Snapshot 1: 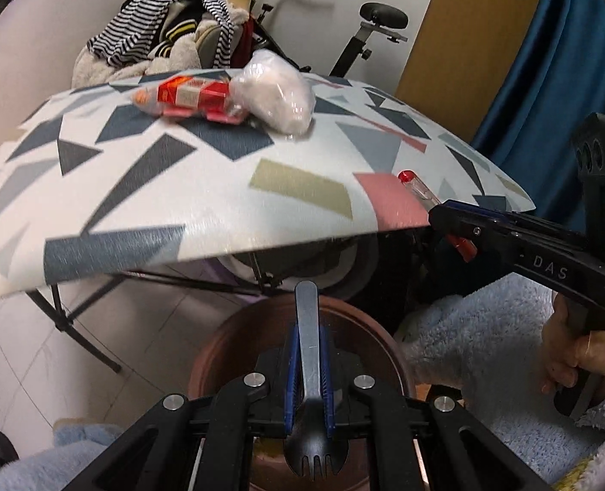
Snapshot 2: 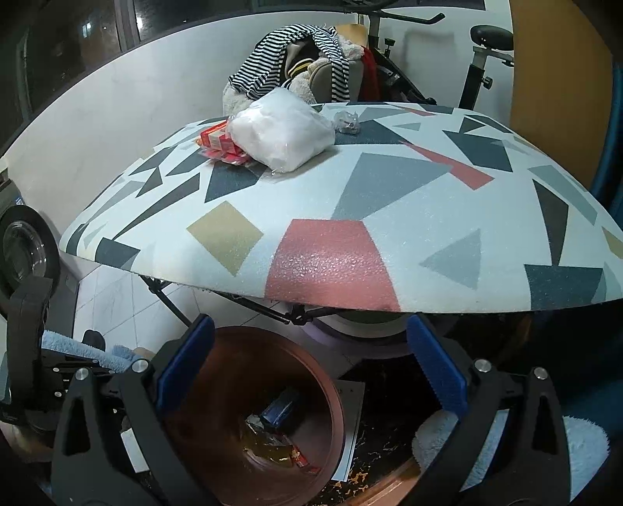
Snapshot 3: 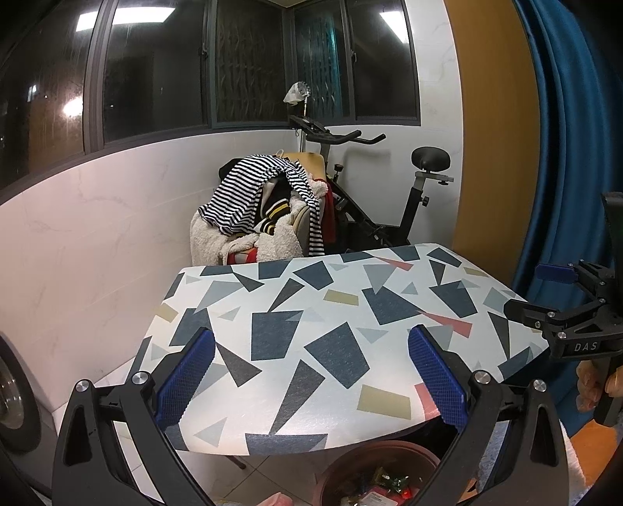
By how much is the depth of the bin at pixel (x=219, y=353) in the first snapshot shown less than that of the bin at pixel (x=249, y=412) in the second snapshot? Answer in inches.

5 inches

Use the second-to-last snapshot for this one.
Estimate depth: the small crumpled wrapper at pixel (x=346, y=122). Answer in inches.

13 inches

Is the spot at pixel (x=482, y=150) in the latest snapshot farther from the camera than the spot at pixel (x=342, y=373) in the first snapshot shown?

yes

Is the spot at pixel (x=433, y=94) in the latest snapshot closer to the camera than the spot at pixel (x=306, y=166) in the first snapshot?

no

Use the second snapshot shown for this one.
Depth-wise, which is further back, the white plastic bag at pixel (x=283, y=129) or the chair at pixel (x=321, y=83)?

the chair

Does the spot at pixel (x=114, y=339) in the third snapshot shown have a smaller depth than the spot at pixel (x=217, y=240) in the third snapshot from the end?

no

